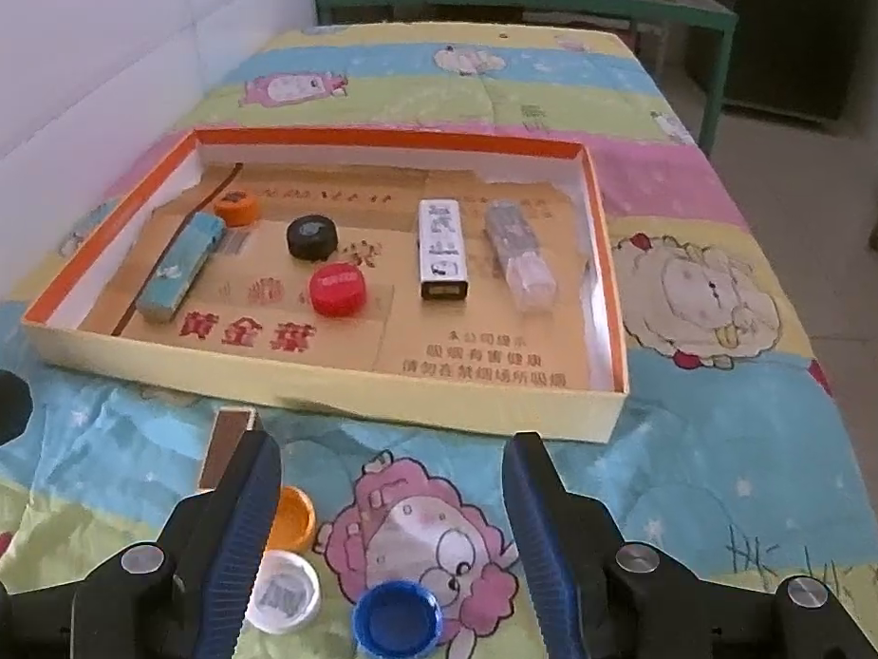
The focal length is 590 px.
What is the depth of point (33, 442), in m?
0.243
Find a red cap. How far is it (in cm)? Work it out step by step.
Location: (340, 291)
Edge pixels: (308, 289), (366, 289)
Size in the image = 366 - 308 = 58 px
True size ≈ 3.0 cm
Distance = focal length * true size / size in the image = 590 * 3.0 / 58 = 30.5 cm
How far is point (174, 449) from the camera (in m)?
0.244
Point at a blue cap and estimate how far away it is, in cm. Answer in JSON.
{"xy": [398, 617], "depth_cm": 18.3}
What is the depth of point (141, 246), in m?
0.355
